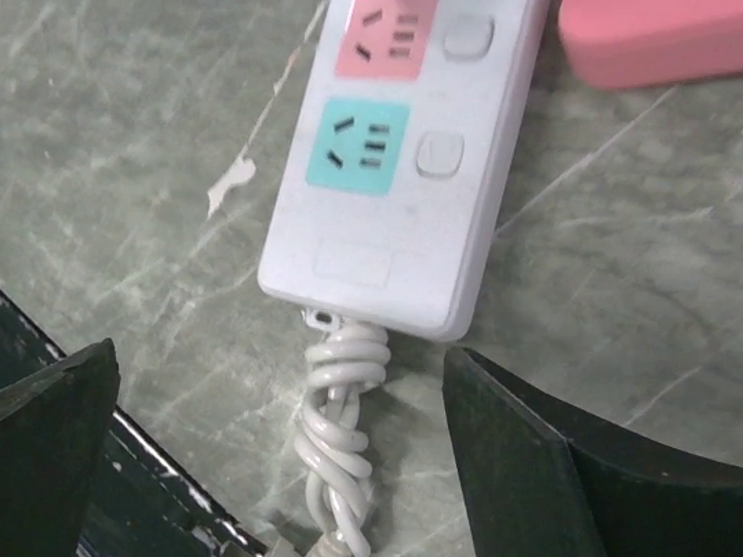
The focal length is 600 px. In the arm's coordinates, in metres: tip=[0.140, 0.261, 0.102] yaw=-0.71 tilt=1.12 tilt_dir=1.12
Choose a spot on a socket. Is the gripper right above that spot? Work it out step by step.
Socket: at (393, 17)
Spot straight below the gripper: (405, 371)
Gap right in the image ~ 0.011 m (measured parallel to the ground, though from here the point appears left of the landing spot)
Gap up in the image ~ 0.127 m
Image right, in the arm's axes = (cos(yaw), sin(yaw)) = (cos(-0.71), sin(-0.71)) = (0.758, -0.652)
Image up, in the arm's axes = (-sin(yaw), cos(yaw)) = (0.652, 0.758)
Move = gap right * image right + gap up * image up = 0.011 * (0.758, -0.652) + 0.127 * (0.652, 0.758) = (0.091, 0.089) m
Target = tip + move = (0.140, 0.261) + (0.091, 0.089) = (0.231, 0.350) m
Length of the move = sqrt(0.091**2 + 0.089**2) = 0.127 m
Lined up (within 0.02 m)? 0.127 >= 0.02, so no
